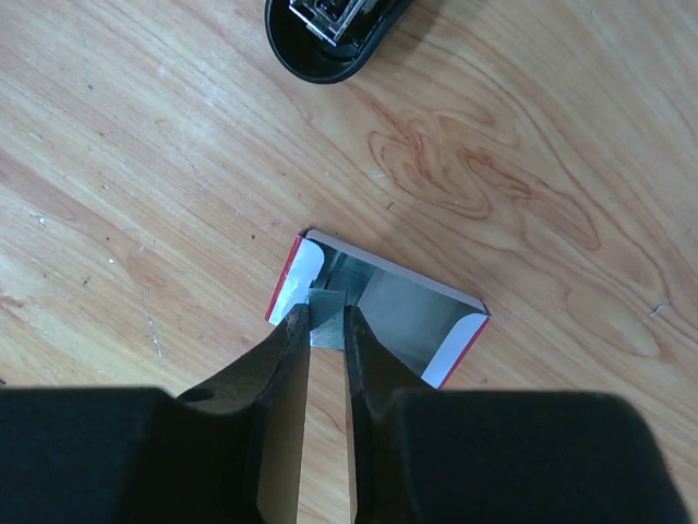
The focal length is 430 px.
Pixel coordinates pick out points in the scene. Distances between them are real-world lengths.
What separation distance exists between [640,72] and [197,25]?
12.6 cm

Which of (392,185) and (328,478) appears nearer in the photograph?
(392,185)

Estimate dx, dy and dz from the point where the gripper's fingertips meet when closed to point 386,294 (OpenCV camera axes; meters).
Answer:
(0.021, -0.007, 0.001)

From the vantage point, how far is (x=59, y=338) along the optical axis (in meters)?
0.190

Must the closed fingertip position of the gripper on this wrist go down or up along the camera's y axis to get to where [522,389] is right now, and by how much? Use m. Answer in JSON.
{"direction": "down", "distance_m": 0.033}

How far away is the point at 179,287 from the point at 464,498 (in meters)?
0.158

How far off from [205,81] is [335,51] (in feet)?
0.170

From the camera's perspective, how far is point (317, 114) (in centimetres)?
13.1

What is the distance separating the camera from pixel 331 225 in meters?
0.148

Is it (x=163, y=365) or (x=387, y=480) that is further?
(x=163, y=365)

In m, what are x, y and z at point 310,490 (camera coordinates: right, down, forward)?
(-0.018, 0.118, 0.215)

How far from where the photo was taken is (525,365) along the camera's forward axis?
16.3 cm

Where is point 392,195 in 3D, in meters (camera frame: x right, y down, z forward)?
(0.015, -0.021, 0.140)

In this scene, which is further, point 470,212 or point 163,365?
point 163,365

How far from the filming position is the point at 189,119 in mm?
137

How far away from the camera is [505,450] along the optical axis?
3.1cm

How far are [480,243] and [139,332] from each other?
0.475 ft

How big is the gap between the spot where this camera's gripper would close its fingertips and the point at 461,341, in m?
0.050

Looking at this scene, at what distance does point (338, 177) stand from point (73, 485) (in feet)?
0.392

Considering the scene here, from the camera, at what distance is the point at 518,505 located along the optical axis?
0.028 meters

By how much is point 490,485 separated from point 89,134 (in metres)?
0.162

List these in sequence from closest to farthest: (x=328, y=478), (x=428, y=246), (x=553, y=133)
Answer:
1. (x=553, y=133)
2. (x=428, y=246)
3. (x=328, y=478)

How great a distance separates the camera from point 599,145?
12.4cm

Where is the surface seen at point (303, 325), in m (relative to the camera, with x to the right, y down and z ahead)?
(-0.012, 0.019, 0.121)

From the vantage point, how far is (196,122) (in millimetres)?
138

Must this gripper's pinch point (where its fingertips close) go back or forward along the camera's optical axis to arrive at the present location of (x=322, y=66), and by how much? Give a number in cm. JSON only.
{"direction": "back", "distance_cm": 4.7}

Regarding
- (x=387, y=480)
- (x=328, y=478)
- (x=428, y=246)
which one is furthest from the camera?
(x=328, y=478)
